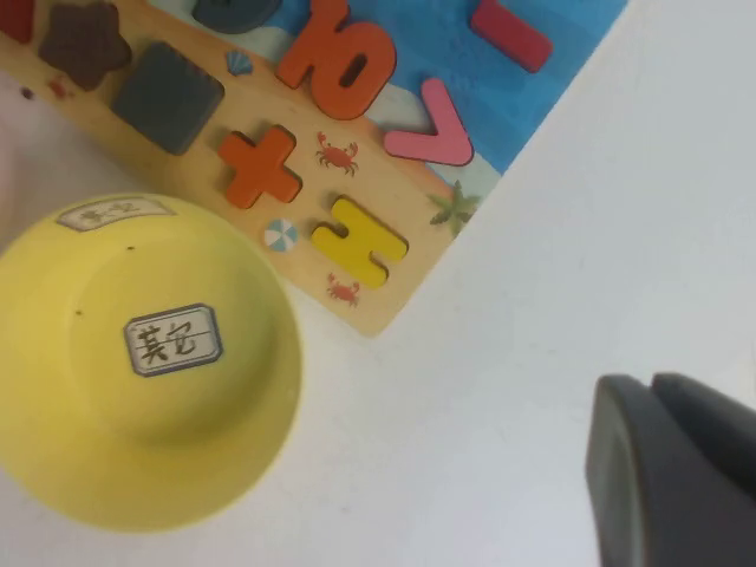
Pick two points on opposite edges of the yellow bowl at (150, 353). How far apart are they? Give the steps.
True size: about 12.3 cm
Edges: (150, 195), (150, 529)
Apparent size = 529 - 195 = 334 px
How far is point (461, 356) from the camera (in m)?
0.301
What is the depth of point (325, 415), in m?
0.306
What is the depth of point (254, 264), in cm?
28.9
